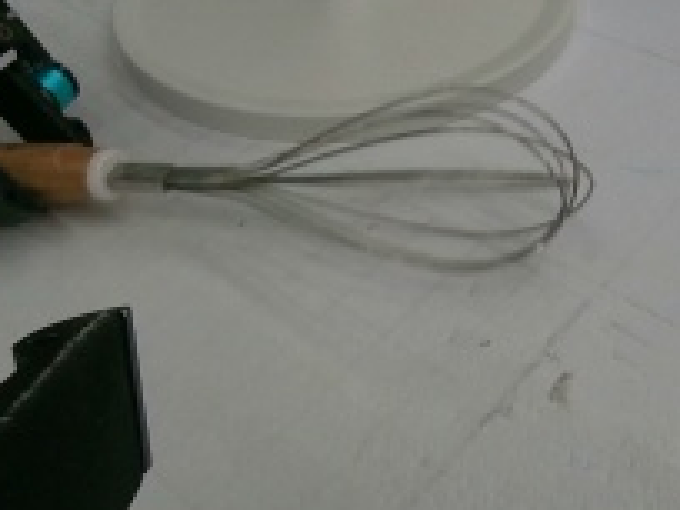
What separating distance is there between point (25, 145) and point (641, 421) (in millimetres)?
211

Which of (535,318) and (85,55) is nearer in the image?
(535,318)

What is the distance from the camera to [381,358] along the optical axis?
0.670 feet

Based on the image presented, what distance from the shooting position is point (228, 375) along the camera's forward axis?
0.675 feet

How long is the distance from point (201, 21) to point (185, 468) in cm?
20.9

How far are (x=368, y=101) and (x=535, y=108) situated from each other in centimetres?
6.4

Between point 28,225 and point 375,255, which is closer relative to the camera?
point 375,255

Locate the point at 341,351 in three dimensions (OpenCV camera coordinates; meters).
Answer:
(0.001, 0.028, 0.207)

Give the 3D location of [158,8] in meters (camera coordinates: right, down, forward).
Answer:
(-0.080, -0.109, 0.336)

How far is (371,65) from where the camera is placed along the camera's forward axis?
0.29 meters

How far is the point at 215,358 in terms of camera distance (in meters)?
0.21

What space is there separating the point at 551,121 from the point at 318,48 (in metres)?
0.10

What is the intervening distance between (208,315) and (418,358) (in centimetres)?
6.6

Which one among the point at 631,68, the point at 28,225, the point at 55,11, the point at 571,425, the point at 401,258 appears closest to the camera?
the point at 571,425

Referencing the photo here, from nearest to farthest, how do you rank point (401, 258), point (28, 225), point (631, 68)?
1. point (401, 258)
2. point (28, 225)
3. point (631, 68)

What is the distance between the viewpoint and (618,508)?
166mm

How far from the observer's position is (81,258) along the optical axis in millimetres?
244

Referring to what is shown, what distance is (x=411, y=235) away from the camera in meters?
0.24

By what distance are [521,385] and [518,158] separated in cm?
9.7

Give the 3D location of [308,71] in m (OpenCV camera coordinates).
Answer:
(-0.012, -0.071, 0.290)

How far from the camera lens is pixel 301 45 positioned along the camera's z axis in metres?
0.30

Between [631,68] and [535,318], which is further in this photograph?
[631,68]

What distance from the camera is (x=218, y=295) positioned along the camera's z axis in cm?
22.7
